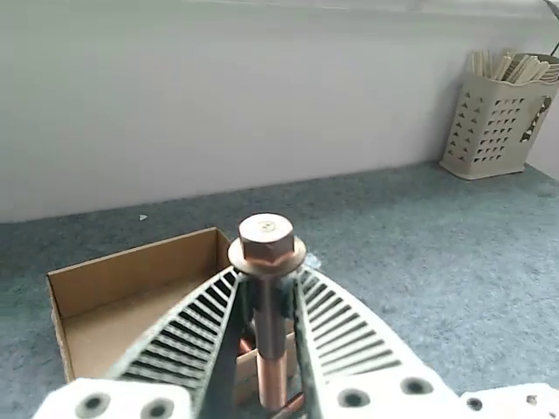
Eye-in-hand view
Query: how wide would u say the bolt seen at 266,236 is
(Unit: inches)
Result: roughly 0.6 inches
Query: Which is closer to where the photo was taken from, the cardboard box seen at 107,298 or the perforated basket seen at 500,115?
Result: Pretty sure it's the cardboard box.
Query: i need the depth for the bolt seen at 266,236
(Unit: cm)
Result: Around 11.3 centimetres.
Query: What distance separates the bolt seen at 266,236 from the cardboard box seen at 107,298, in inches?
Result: approx 11.5 inches
